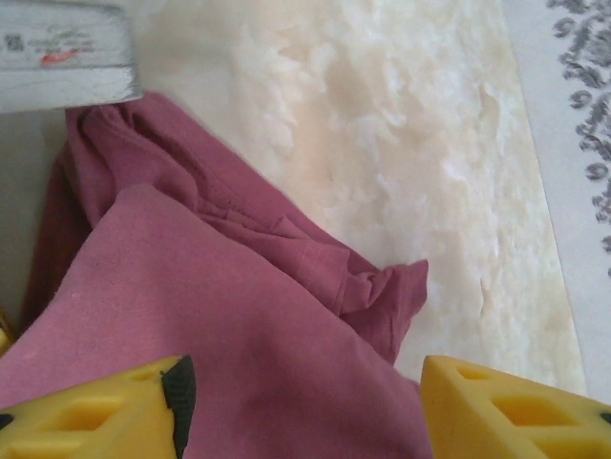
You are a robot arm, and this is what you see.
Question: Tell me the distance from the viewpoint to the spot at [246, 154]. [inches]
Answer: 7.7 inches

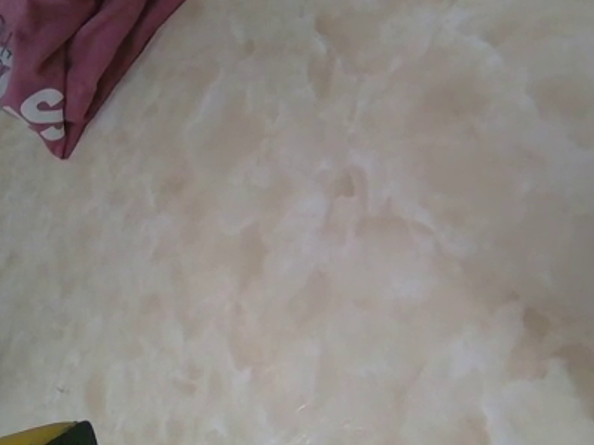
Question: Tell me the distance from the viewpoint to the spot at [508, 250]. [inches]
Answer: 7.1 inches

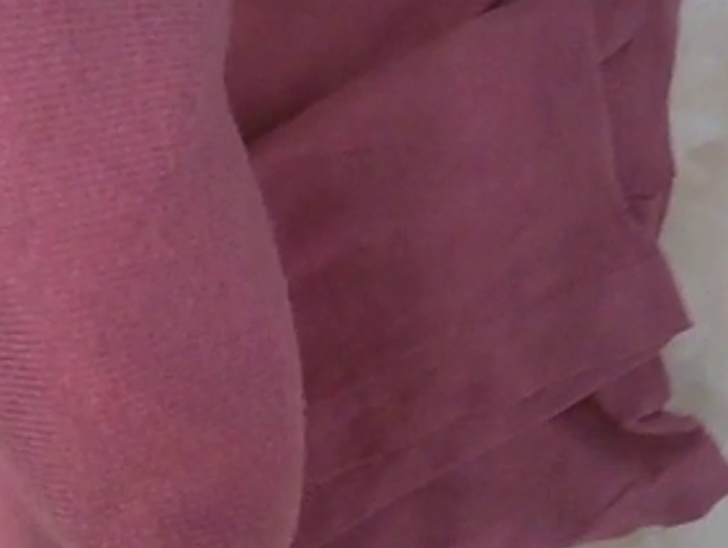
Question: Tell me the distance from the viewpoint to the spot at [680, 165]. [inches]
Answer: 12.4 inches

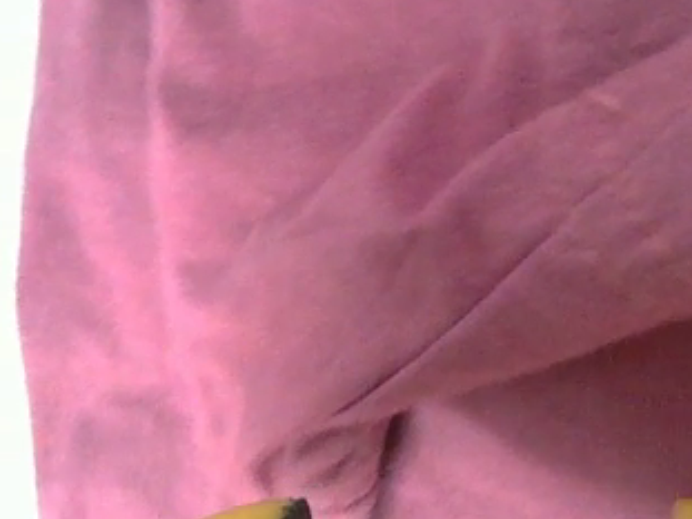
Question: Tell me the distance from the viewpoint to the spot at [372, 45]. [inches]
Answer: 4.6 inches

